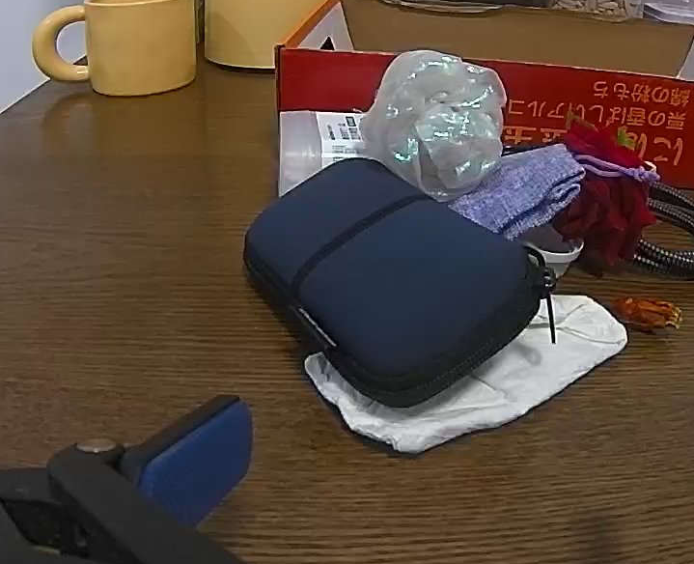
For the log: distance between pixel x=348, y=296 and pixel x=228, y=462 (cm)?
~9.9 centimetres
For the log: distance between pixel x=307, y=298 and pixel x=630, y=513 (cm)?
~12.0 centimetres
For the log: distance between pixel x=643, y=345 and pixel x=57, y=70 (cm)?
~51.4 centimetres
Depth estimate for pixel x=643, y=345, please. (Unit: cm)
~26.7 centimetres
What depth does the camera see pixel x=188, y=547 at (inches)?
~3.0 inches
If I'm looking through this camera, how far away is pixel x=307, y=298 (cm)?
~23.1 centimetres
